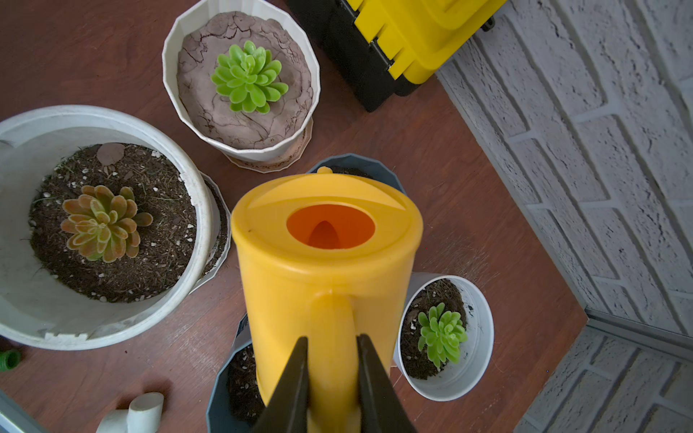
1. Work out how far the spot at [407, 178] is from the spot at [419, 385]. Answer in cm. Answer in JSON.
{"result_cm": 27.1}
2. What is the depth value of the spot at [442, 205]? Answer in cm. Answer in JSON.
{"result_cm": 42.1}
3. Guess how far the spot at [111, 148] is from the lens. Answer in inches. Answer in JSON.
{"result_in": 8.8}
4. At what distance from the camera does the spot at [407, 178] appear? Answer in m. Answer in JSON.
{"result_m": 0.404}
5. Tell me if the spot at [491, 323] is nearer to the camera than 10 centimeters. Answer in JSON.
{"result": false}
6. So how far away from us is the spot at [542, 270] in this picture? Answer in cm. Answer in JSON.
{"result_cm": 47.5}
